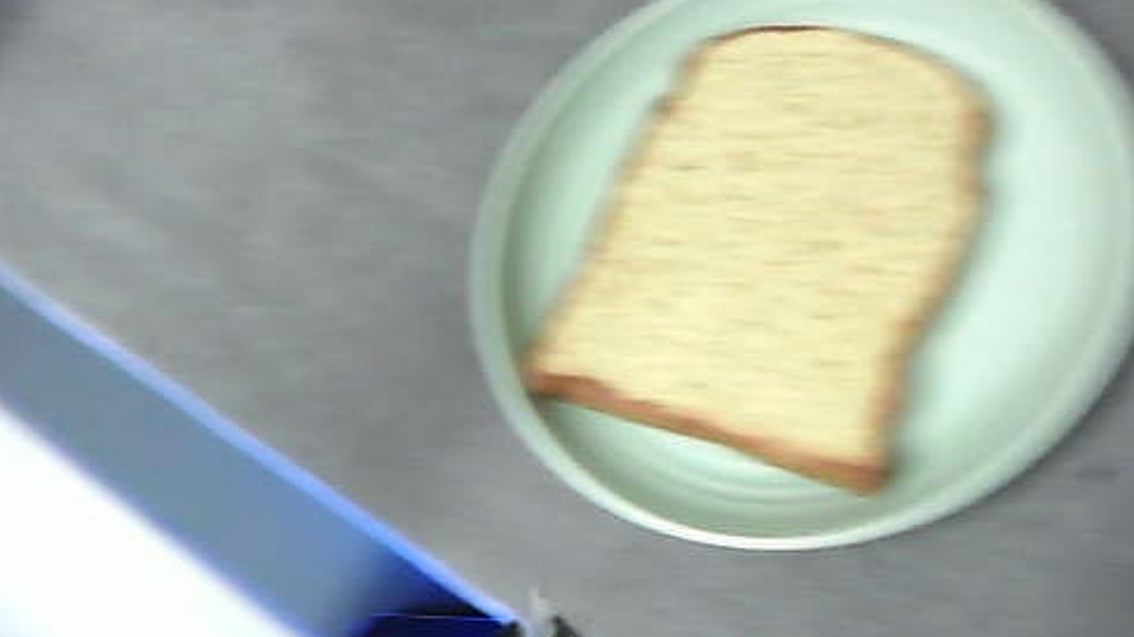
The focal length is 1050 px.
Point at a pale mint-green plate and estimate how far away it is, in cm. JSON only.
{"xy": [1039, 324], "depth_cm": 31.1}
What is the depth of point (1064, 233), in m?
0.32
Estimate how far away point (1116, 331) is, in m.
0.29
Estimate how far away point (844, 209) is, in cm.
32.5
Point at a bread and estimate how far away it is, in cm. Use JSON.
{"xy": [788, 223], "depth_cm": 32.8}
